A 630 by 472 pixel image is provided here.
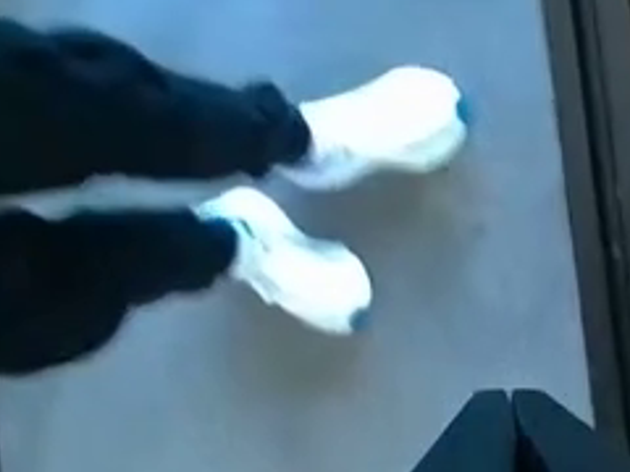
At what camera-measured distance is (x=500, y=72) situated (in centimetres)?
112.8

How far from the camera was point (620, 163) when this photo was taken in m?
0.171

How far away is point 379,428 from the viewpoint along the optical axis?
50.13 inches

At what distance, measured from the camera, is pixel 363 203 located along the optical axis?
127.5 cm

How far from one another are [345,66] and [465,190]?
27.2 centimetres

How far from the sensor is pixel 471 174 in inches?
45.83

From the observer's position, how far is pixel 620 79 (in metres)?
0.171

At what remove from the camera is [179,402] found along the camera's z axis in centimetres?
152.5

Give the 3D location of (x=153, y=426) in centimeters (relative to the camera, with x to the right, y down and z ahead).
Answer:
(-28.4, 34.3, 156.8)

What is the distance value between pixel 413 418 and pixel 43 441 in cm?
86.7

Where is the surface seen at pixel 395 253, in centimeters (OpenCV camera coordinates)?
(12.0, 2.5, 124.6)

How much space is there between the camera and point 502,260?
44.80 inches

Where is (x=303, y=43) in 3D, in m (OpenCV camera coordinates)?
(-0.013, -0.292, 1.329)

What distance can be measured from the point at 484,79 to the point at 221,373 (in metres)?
0.667

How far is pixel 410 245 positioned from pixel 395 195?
0.077 metres

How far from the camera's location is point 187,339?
4.939ft
